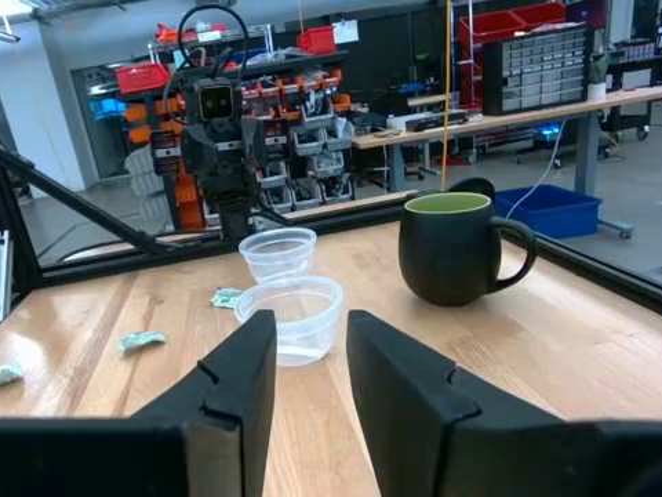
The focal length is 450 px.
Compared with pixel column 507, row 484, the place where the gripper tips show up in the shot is higher.
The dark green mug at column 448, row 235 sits 36.3 cm from the gripper's fingertips.
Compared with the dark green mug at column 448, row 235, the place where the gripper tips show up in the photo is lower.
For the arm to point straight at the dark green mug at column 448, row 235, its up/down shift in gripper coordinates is 8.1 cm down.
